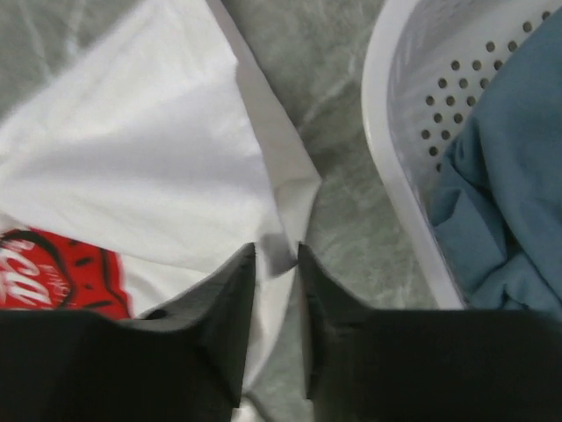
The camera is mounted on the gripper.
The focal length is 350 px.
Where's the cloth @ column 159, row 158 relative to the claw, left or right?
Left, I think.

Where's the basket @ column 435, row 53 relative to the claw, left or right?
Right, I think.

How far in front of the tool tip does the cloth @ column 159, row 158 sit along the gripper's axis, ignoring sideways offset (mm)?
Still 75 millimeters.

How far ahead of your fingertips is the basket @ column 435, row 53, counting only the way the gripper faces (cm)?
Around 12.4 centimeters forward.

